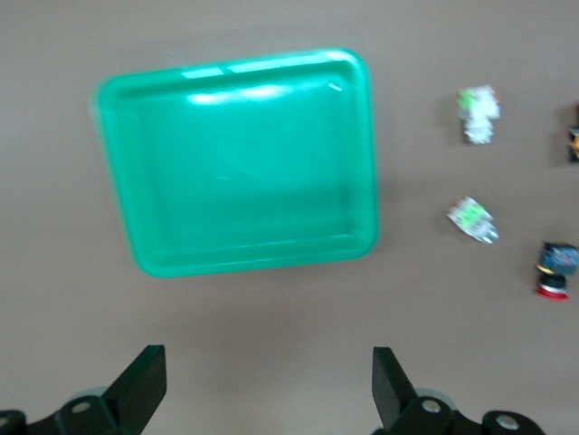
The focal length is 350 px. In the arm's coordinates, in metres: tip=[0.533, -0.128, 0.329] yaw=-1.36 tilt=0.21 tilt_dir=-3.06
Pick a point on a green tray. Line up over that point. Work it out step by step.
Green tray: at (242, 159)
Spot straight below the gripper: (290, 196)
Error right in the image ≈ -0.063 m
Error up in the image ≈ 0.052 m
Image right, in the arm's axes = (cos(yaw), sin(yaw)) = (cos(-1.36), sin(-1.36)) = (0.209, -0.978)
Image up, in the arm's axes = (-sin(yaw), cos(yaw)) = (0.978, 0.209)
Move = error right × image right + error up × image up = -0.063 × (0.209, -0.978) + 0.052 × (0.978, 0.209) = (0.038, 0.072) m
New position = tip + move = (0.533, -0.128) + (0.038, 0.072) = (0.571, -0.056) m
Length of the move = √(0.038² + 0.072²) = 0.081 m
Lined up already (within 0.02 m)? 0.081 ≥ 0.02, so no
